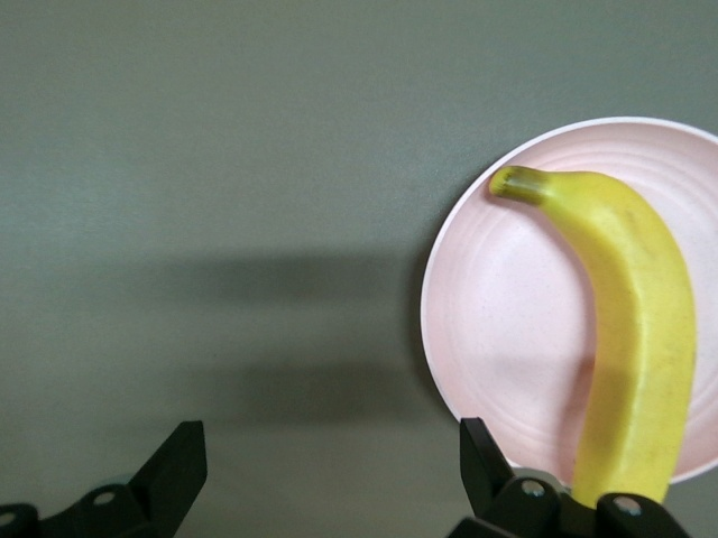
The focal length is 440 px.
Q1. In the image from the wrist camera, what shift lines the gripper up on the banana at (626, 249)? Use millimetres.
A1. right: 137 / up: 65

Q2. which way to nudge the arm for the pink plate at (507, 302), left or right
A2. right

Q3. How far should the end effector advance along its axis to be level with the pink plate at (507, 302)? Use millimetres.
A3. 85

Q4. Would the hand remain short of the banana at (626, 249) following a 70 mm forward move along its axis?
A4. Nope.

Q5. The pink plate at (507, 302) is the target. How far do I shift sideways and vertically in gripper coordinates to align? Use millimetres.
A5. right: 94 / up: 32

